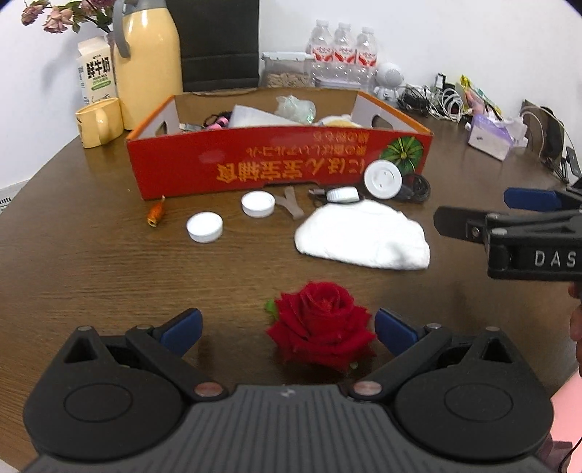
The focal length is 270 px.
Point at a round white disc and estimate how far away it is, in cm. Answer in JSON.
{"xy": [383, 179], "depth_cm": 26.5}
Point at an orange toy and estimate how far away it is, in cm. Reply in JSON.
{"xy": [156, 215], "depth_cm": 22.4}
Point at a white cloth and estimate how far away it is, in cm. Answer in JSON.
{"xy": [364, 240], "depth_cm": 20.8}
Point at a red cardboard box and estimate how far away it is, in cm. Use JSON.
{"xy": [276, 167], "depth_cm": 26.0}
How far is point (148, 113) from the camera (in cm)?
42.5
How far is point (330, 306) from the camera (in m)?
0.137
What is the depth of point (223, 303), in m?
0.174
